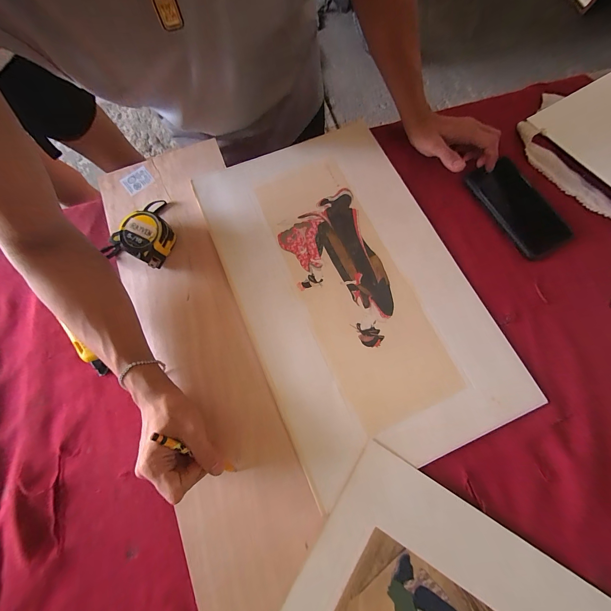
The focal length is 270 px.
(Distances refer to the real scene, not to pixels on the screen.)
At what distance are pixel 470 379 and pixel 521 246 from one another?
21.3cm

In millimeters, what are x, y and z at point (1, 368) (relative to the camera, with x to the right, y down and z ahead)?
(-411, 85, 367)

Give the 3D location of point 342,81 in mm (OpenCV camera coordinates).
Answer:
(211, -1266, 1532)

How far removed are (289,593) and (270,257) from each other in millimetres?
398

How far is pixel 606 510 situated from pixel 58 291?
0.660 metres

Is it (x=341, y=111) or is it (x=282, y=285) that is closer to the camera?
(x=282, y=285)

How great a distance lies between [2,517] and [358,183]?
630 mm

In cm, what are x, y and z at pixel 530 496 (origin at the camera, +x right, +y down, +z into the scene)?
(26.3, 22.3, 31.6)

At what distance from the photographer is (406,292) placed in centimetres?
38.2

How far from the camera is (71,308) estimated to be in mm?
297

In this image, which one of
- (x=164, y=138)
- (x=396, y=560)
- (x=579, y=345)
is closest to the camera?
(x=396, y=560)

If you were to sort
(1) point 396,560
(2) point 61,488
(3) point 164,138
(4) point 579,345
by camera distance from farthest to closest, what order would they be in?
(3) point 164,138, (4) point 579,345, (2) point 61,488, (1) point 396,560

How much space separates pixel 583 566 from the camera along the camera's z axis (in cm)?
29.5

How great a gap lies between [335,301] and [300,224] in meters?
0.130

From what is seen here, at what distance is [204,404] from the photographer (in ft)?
1.129

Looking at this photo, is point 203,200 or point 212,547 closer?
point 212,547

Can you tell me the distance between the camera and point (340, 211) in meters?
0.415

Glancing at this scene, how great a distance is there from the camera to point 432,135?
39.4 centimetres

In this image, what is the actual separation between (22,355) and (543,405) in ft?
2.259

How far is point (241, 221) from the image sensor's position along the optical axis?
40.9 cm

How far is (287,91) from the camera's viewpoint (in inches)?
18.51

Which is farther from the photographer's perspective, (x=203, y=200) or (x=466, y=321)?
(x=203, y=200)

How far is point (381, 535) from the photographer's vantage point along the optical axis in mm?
304
